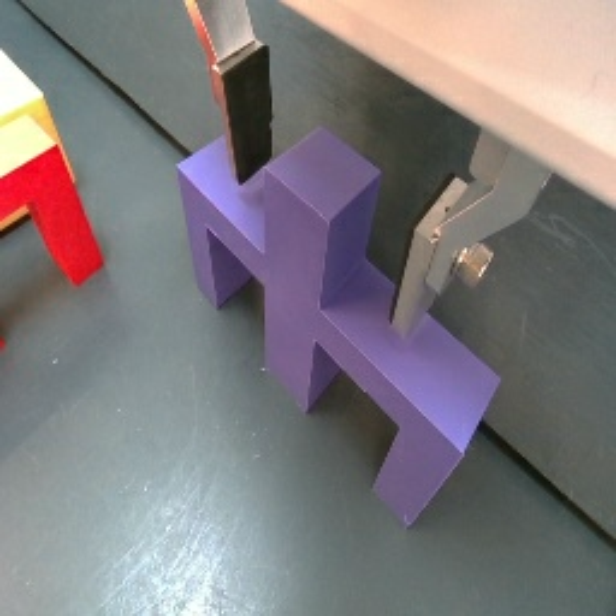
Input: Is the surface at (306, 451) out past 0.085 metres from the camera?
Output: yes
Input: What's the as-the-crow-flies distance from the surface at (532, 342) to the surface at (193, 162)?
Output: Estimated: 0.179 metres.
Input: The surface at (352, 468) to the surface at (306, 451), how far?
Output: About 0.024 metres apart.
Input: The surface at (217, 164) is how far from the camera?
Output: It's 0.184 metres away.
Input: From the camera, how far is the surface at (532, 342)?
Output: Close to 0.182 metres.
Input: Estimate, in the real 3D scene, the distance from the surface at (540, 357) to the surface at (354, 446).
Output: Around 0.096 metres, point to point.
